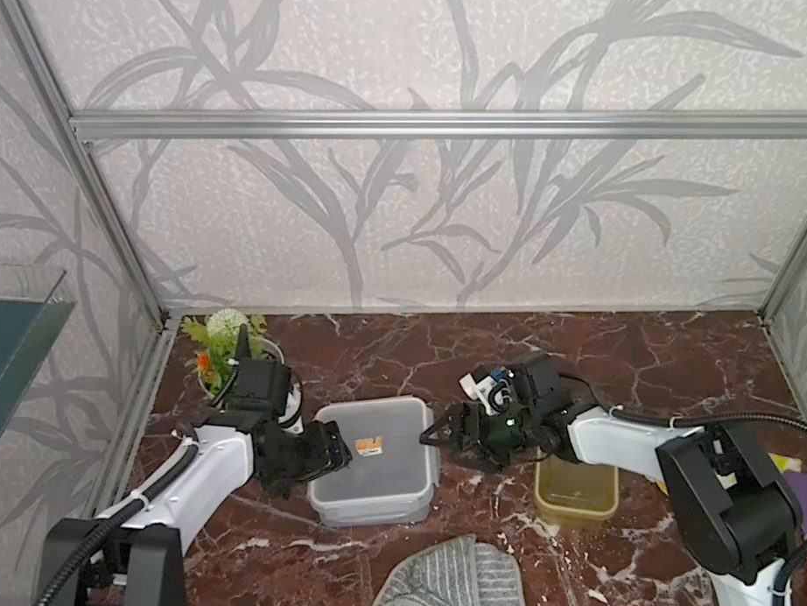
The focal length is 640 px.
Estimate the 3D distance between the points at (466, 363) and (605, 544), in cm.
39.4
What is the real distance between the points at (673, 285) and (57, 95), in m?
1.070
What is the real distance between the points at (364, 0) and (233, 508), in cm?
74.1
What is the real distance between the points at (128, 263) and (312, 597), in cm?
67.3
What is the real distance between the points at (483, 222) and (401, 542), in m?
0.560
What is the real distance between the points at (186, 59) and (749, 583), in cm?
94.3
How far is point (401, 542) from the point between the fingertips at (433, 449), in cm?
14.3
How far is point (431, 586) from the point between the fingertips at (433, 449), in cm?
20.5
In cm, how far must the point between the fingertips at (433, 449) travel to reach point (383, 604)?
23.0
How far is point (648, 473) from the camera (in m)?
0.663
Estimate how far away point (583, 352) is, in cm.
117.0
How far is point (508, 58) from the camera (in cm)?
91.2
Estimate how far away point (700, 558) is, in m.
0.595
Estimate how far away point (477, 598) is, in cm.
82.5
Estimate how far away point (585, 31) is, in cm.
88.4
